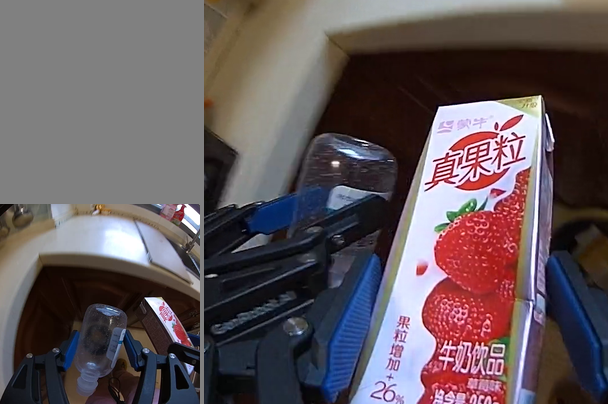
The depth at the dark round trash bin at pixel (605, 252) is 665 mm.
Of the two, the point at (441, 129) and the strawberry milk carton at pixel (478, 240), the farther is the point at (441, 129).
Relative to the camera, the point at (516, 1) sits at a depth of 191 mm.
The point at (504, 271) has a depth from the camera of 104 mm.
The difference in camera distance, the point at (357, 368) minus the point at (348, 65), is -260 mm.
